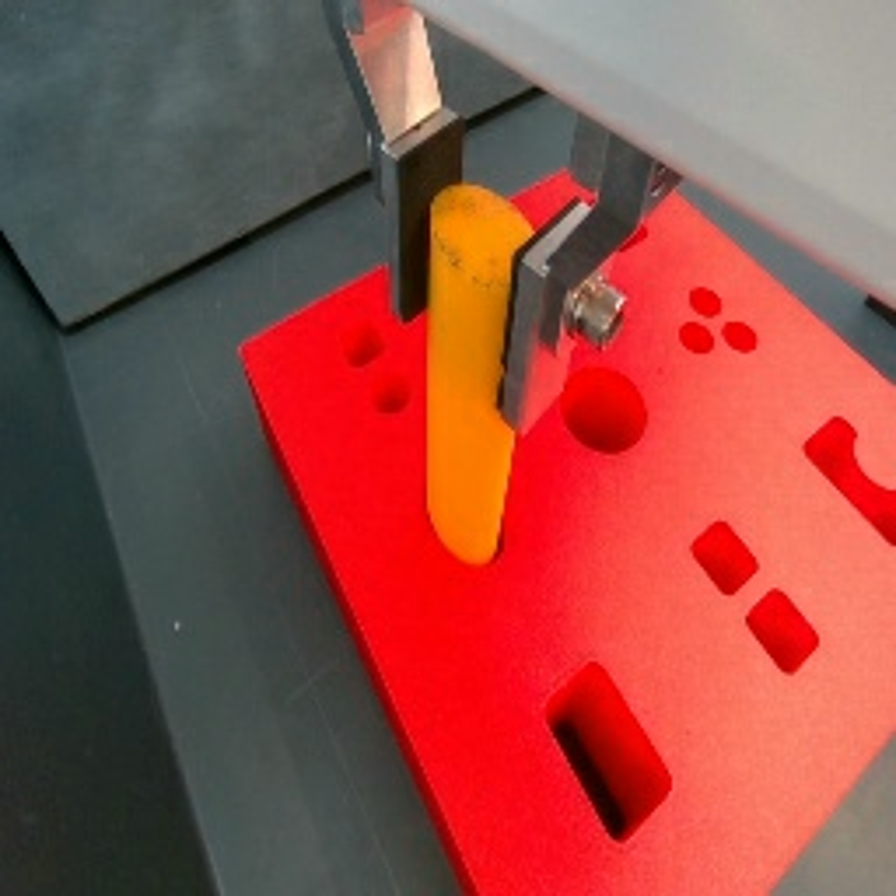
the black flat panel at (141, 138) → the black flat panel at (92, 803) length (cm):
27.4
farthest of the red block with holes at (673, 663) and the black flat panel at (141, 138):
black flat panel
